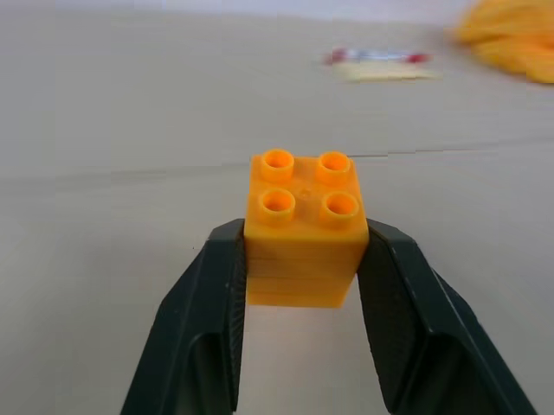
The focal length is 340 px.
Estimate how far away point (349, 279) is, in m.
0.097
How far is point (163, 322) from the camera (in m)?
0.061
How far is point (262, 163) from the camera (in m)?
0.096
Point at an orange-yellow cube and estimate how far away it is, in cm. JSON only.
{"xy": [305, 226], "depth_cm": 8.6}
